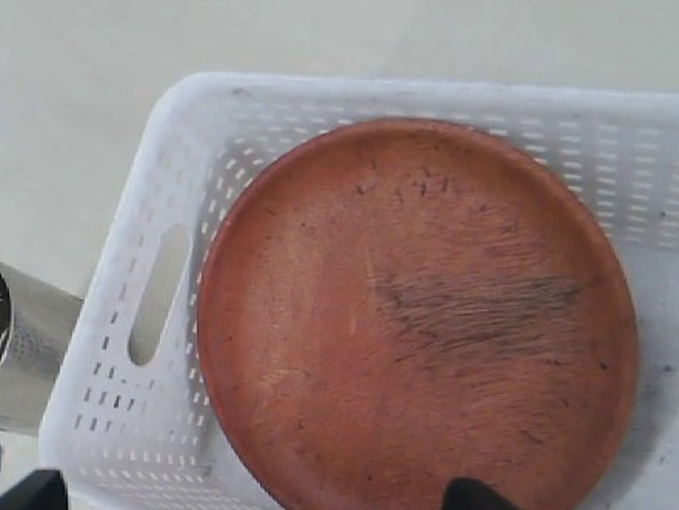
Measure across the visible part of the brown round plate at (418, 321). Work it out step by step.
Physical size ≈ 14.6 cm
Edges: (209, 396), (623, 274)
Size in pixels = √((623 - 209)² + (396 - 274)²) = 432 px
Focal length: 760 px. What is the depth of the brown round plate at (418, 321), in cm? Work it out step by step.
Distance = focal length × physical size / size in pixels = 760 × 14.6 / 432 = 25.7 cm
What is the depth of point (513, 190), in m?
0.23
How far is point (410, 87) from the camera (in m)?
0.22
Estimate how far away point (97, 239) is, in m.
0.38
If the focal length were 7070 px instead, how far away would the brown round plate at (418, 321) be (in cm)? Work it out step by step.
Distance = focal length × physical size / size in pixels = 7070 × 14.6 / 432 = 238.9 cm
